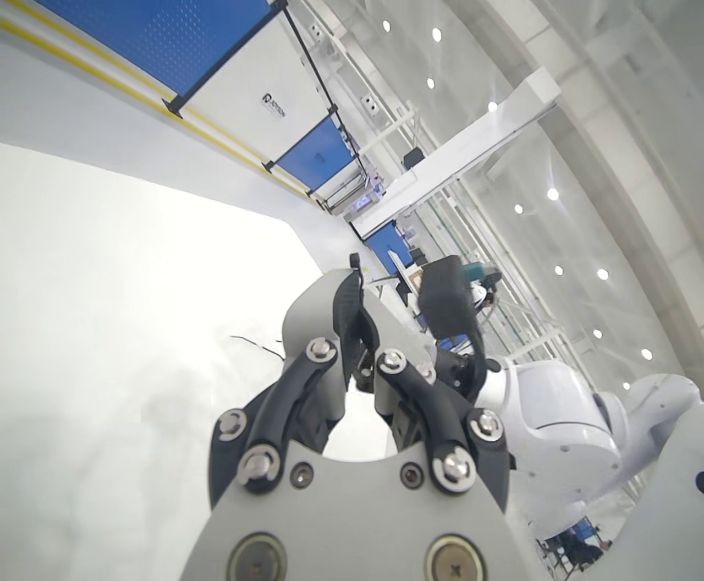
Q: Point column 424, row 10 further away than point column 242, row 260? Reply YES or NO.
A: YES.
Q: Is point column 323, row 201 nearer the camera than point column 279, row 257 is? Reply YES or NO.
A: NO.
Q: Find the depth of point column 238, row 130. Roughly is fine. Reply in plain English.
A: In this image, the depth of point column 238, row 130 is roughly 2.5 m.
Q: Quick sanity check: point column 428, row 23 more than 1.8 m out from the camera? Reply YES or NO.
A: YES.
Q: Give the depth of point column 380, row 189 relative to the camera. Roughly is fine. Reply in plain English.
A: The distance between the lens and point column 380, row 189 is 5.3 m.
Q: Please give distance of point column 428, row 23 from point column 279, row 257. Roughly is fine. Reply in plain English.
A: In the real scene, point column 428, row 23 and point column 279, row 257 are separated by 5.3 m, point to point.
